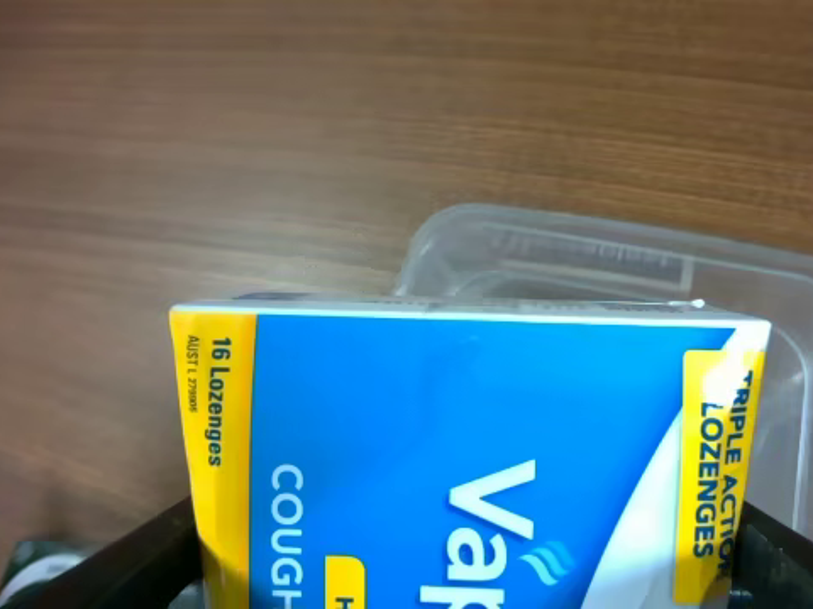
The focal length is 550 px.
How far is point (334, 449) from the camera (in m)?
0.073
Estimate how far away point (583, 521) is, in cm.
7.3
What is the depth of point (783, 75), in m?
0.282
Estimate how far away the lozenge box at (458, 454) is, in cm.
7.4
